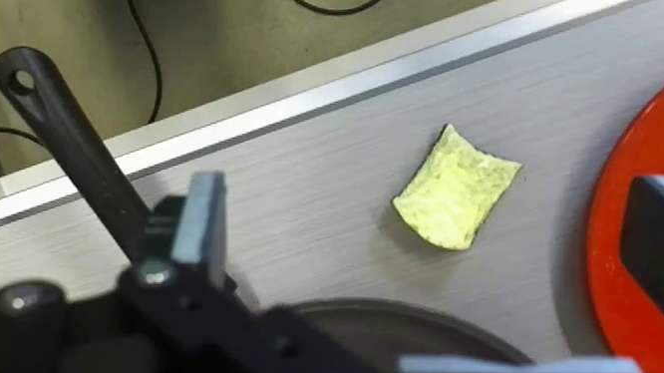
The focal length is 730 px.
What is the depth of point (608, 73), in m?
0.437
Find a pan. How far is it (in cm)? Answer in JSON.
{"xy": [397, 329], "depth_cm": 46.3}
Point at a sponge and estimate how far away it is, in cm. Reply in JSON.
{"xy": [457, 189], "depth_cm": 44.1}
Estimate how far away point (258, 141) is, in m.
0.461
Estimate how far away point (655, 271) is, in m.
0.149
